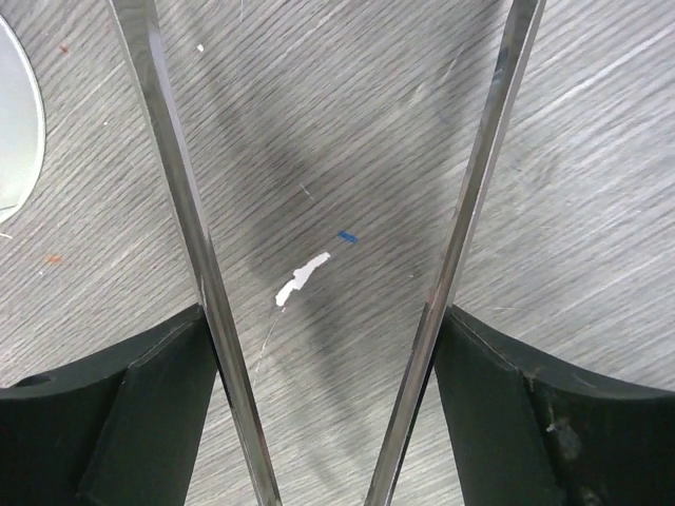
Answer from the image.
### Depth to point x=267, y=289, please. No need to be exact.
The camera is 17 cm from point x=267, y=289.

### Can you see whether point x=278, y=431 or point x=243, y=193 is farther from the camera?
Point x=278, y=431 sits farther back.

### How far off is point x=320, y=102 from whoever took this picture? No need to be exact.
Roughly 15 cm.

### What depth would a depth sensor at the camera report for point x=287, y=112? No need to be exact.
Around 15 cm.

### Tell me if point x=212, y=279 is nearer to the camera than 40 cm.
yes

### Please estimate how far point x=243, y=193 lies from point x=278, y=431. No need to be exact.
The distance is about 11 cm.

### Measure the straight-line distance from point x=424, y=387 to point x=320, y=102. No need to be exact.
12 cm

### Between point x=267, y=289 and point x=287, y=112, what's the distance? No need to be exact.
roughly 7 cm

